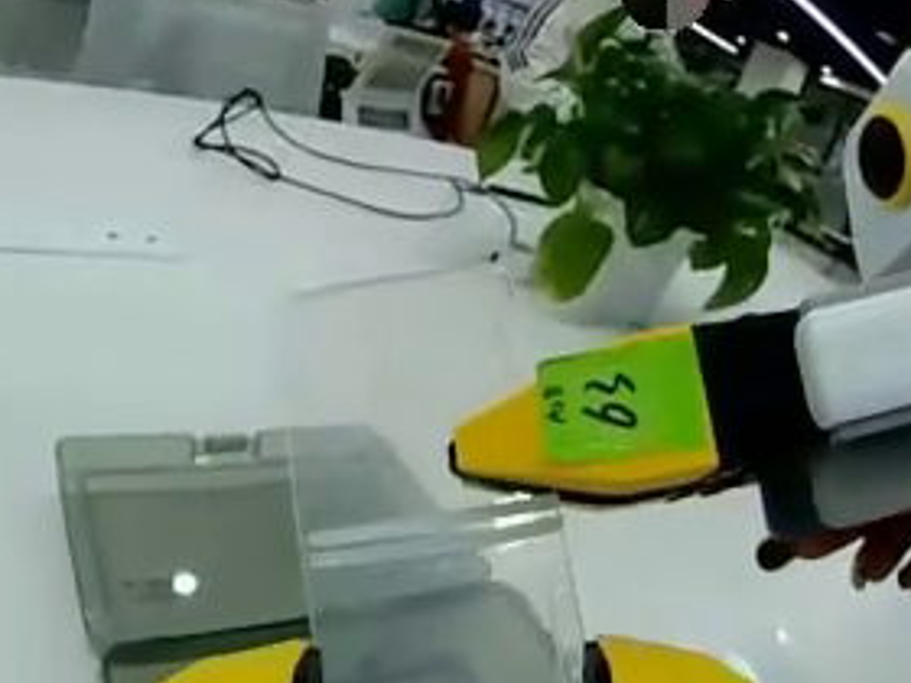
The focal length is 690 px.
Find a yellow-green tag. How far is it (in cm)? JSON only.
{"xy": [629, 398], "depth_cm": 11.6}
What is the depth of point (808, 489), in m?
0.115
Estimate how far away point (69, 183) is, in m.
0.566
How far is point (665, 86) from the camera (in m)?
0.618
